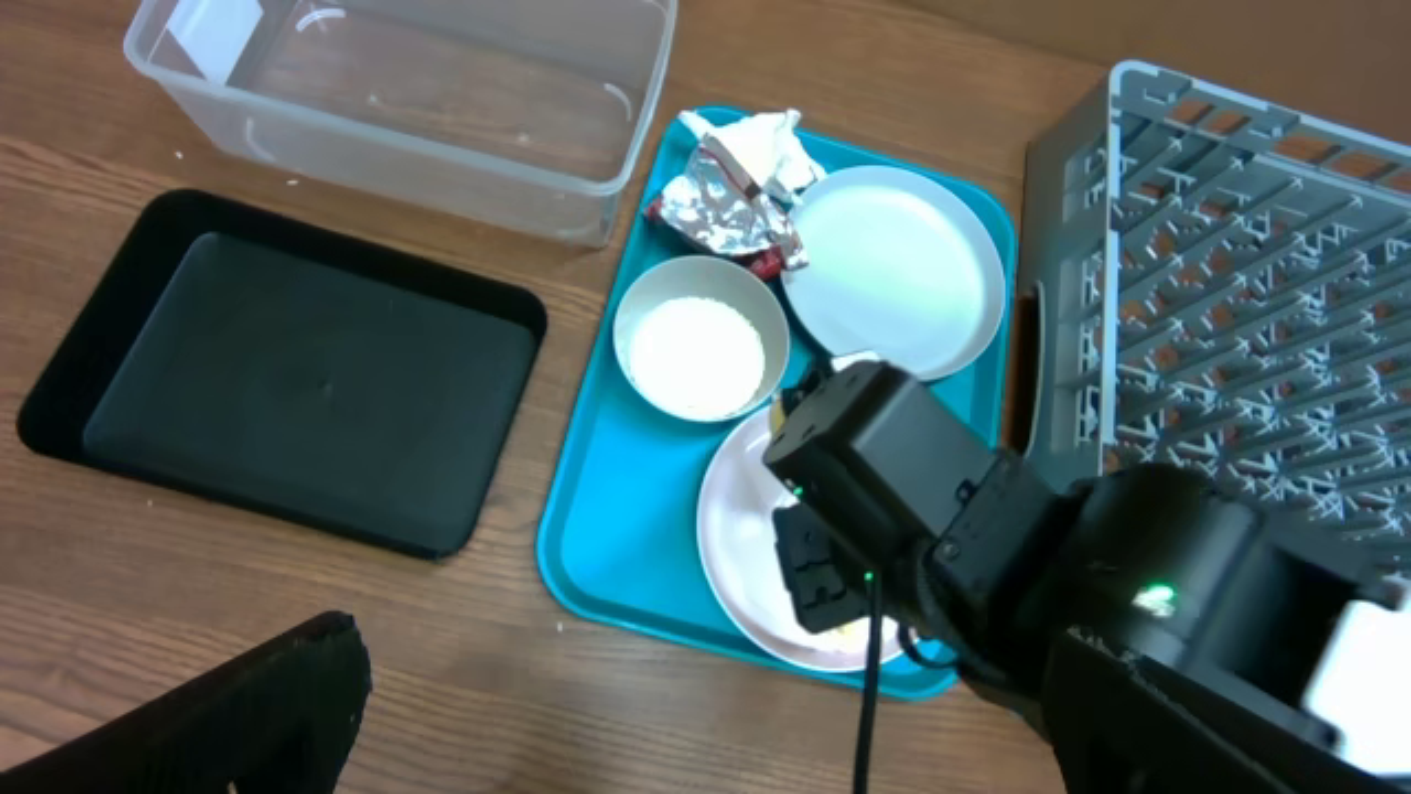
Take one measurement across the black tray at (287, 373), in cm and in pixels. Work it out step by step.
True size ≈ 19.3 cm
Edges: (242, 507), (325, 230)
Size in the image = √((325 - 242)² + (507 - 230)²) = 289 px
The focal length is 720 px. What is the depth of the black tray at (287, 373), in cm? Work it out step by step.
Depth = focal length · true size / size in the image = 720 · 19.3 / 289 = 48.1 cm
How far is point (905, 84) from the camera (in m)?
0.647
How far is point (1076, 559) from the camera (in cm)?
21.1
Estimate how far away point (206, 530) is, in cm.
44.6
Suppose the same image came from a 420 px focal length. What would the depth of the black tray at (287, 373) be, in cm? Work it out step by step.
Depth = focal length · true size / size in the image = 420 · 19.3 / 289 = 28.0 cm
